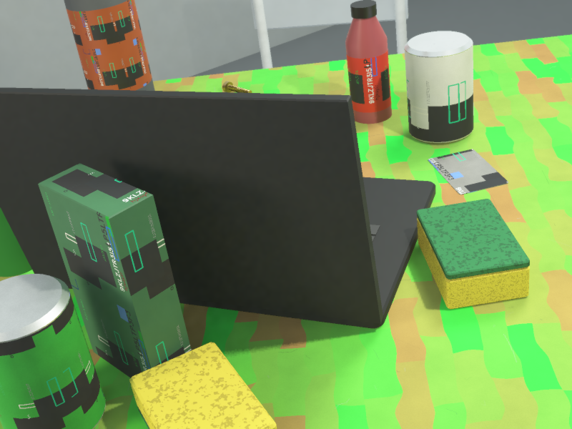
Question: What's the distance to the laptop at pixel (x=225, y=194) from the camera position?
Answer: 59.1 cm

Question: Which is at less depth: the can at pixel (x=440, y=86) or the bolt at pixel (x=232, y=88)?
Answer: the can

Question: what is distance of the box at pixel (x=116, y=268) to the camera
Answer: 54.3 cm

